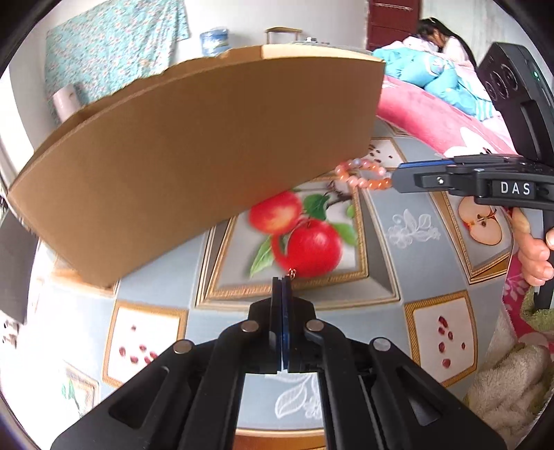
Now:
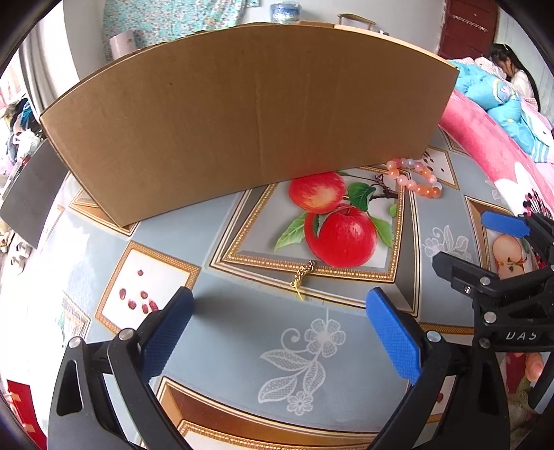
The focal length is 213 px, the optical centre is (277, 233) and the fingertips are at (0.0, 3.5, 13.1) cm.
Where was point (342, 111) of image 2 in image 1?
[281, 133]
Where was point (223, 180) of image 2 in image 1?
[188, 223]
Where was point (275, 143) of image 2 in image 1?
[227, 178]
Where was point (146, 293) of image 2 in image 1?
[144, 346]
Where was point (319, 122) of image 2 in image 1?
[261, 148]
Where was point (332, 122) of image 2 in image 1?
[273, 145]
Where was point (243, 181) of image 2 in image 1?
[206, 220]
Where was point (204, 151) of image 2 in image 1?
[164, 200]
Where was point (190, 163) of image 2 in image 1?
[155, 214]
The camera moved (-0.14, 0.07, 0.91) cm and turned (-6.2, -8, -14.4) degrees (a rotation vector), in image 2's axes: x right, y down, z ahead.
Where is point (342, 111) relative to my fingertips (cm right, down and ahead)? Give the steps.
Match in image 1: (281, 133)
Lens distortion: too large to triangulate
Estimated depth: about 11.1 cm
Right of the camera: about 4.0 cm
Down from the camera: about -7.5 cm
From the fingertips = (right, down, depth) - fingertips = (4.0, -7.5, 11.1) - (0.0, 3.5, 13.1) = (4.0, -11.0, -2.0) cm
Between the fingers? no
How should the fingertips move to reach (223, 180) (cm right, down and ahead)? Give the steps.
Match in image 1: (188, 223)
Lens distortion: small
Without the rotation = (188, 223) rotated by (6.2, 8, 14.4) degrees = (228, 183)
Shift in x = 228 - 223 = 5 px, too small to triangulate
Estimated depth: about 13.6 cm
Right of the camera: about -3.6 cm
Down from the camera: about -3.5 cm
From the fingertips = (right, down, depth) - fingertips = (-3.6, -3.5, 13.6) - (0.0, 3.5, 13.1) = (-3.6, -7.0, 0.5) cm
Between the fingers? no
